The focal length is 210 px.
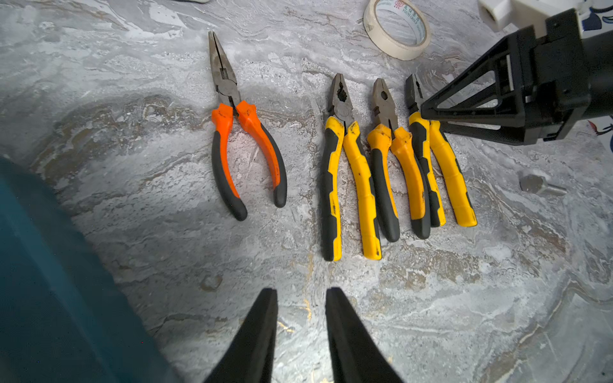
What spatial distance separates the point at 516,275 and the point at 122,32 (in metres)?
0.452

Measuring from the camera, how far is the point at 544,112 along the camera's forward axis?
17.1 cm

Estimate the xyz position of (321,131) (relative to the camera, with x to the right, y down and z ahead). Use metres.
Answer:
(0.020, -0.047, 0.218)

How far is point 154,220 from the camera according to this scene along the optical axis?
15.6cm

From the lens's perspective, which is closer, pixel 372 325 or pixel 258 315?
pixel 258 315

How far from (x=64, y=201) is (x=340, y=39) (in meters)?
0.299

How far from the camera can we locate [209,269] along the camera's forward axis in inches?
6.16

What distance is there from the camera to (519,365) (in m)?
0.202

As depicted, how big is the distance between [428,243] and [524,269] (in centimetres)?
12.7

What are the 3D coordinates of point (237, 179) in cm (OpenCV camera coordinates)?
(-5.5, -0.1, 18.1)

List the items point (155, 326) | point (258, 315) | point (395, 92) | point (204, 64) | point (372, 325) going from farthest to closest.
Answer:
1. point (395, 92)
2. point (204, 64)
3. point (372, 325)
4. point (155, 326)
5. point (258, 315)

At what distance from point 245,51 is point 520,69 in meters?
0.239

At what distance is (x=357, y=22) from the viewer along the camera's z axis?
0.283 metres

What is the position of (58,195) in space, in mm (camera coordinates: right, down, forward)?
(-165, 10, 144)

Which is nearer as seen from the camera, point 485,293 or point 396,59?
point 485,293

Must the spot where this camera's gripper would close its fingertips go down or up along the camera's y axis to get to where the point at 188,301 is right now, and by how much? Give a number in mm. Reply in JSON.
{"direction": "down", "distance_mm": 28}

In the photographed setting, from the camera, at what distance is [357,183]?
203 millimetres

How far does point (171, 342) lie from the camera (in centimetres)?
13.9

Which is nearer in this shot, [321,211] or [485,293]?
[321,211]

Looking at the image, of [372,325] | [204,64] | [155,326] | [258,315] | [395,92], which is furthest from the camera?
[395,92]

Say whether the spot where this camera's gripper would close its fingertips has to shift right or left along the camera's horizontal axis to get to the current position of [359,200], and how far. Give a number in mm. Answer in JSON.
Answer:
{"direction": "right", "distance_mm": 53}

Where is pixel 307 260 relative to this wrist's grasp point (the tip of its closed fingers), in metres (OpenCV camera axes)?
(0.005, 0.012, 0.082)

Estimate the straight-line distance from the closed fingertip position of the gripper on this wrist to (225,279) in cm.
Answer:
8.6

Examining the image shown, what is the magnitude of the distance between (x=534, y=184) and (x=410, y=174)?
0.604 ft

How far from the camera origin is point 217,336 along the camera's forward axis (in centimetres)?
14.7

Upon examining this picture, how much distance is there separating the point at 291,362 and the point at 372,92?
0.258 metres

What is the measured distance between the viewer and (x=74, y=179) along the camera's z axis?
0.149 metres
